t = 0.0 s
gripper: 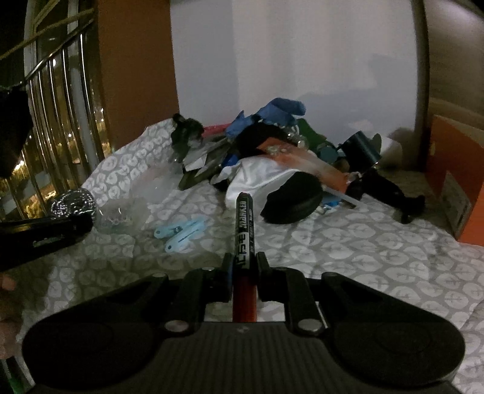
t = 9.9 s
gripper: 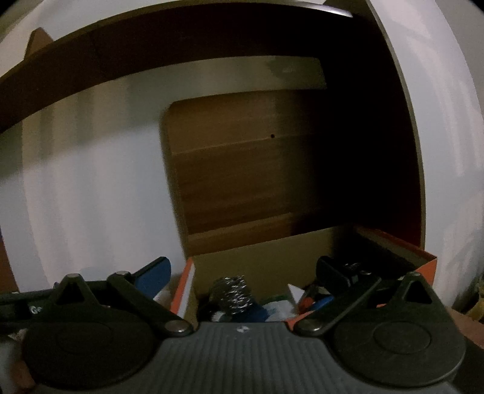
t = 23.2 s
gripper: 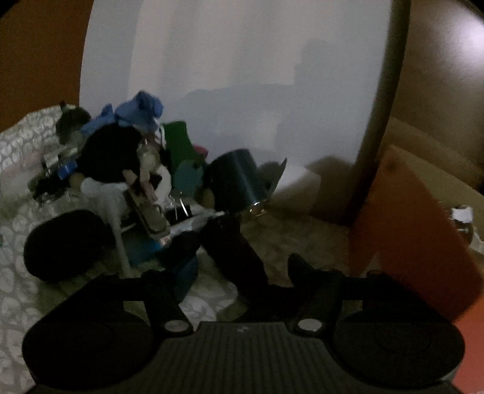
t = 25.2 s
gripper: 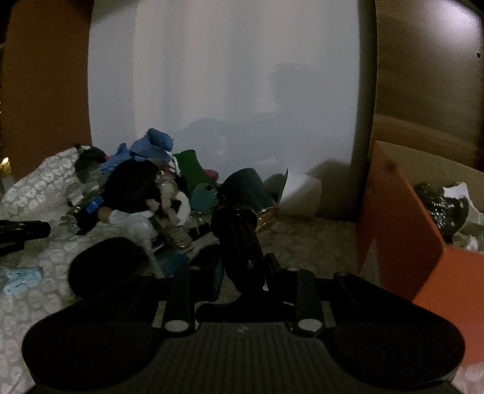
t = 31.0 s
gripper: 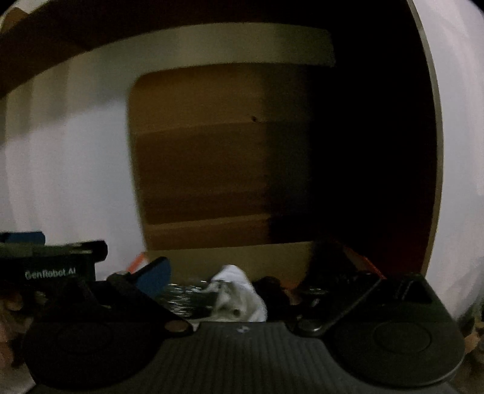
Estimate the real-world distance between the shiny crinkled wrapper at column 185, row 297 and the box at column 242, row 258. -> Close to 9.3 cm.
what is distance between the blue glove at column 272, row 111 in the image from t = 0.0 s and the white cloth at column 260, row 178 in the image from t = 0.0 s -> Roughly 12.3 cm.
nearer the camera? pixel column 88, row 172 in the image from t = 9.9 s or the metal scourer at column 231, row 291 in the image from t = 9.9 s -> The metal scourer at column 231, row 291 in the image from t = 9.9 s is closest.
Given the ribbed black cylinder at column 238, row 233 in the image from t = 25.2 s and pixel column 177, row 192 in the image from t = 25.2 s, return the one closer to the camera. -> The ribbed black cylinder at column 238, row 233 in the image from t = 25.2 s is closer to the camera.
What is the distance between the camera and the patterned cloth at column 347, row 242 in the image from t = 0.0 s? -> Approximately 18.6 cm.
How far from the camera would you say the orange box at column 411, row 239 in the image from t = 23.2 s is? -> Looks like 10.2 cm.
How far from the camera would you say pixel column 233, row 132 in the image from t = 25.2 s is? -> Close to 29.6 cm.
